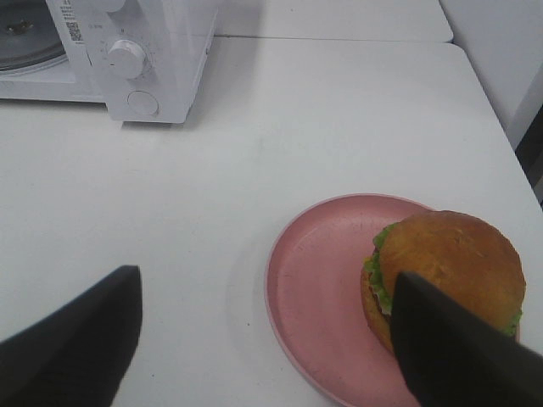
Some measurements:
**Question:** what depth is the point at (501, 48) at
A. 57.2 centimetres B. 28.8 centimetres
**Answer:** A

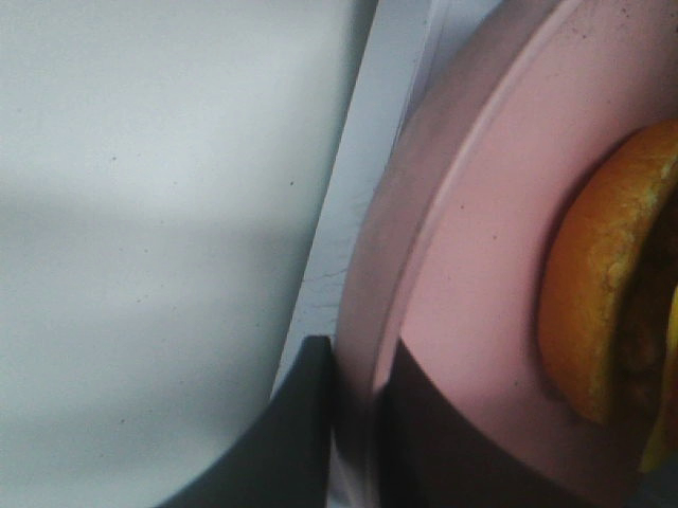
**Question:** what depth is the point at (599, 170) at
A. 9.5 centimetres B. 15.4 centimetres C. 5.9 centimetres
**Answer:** B

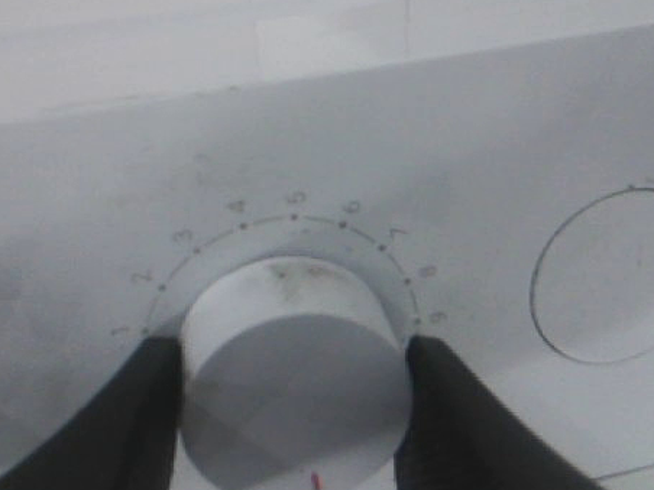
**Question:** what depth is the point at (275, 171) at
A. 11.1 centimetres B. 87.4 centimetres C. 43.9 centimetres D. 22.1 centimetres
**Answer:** A

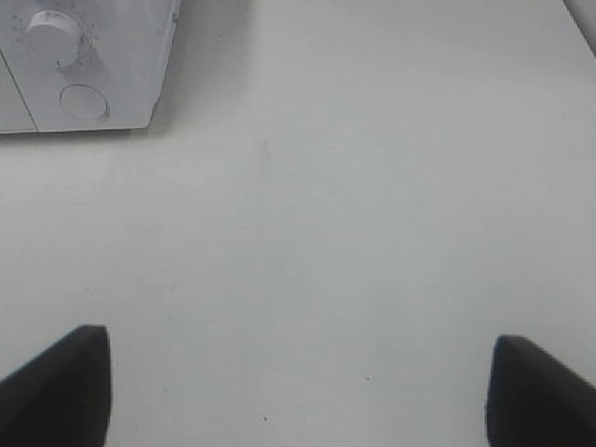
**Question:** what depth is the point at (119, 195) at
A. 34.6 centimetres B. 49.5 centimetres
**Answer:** B

